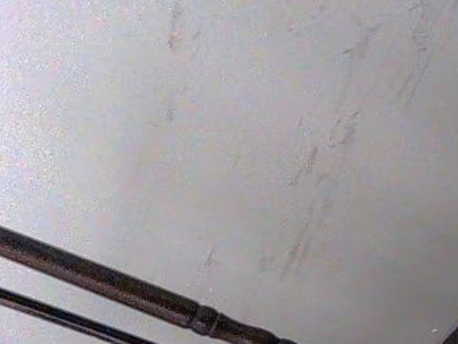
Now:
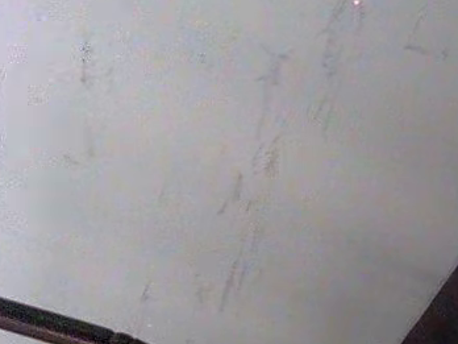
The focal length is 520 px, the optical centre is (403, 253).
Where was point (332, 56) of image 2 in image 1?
[423, 31]
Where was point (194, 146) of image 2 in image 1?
[272, 117]
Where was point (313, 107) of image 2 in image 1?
[398, 83]
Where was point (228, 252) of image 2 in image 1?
[295, 224]
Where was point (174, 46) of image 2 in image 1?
[263, 13]
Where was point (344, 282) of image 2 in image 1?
[407, 263]
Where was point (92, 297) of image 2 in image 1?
[159, 258]
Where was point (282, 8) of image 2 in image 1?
out of view
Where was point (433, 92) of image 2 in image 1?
out of view
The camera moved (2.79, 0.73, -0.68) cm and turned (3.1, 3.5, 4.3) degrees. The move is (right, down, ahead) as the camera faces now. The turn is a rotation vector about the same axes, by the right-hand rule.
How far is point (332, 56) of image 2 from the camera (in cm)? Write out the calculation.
Match in image 1: (423, 31)
Lens distortion: small
Corrected for the turn = (423, 31) rotated by (-3.1, -3.5, -4.3) degrees = (376, 64)
Parallax in x = 376 - 332 = 44 px
Pixels from centre = 376 - 403 = -27 px
Depth = (focal length * move right - pixels from centre * move ahead) / parallax = (520 * 2.79 - (-27) * (-0.68)) / 44 = (1450.8 - 18.36) / 44 = 1432.44 / 44 = 32.6 cm
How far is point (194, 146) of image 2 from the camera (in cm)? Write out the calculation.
Match in image 1: (272, 117)
Lens distortion: small
Corrected for the turn = (272, 117) rotated by (-3.1, -3.5, -4.3) degrees = (231, 156)
Parallax in x = 231 - 194 = 37 px
Pixels from centre = 231 - 403 = -172 px
Depth = (focal length * move right - pixels from centre * move ahead) / parallax = (520 * 2.79 - (-172) * (-0.68)) / 37 = (1450.8 - 116.96) / 37 = 1333.84 / 37 = 36.0 cm
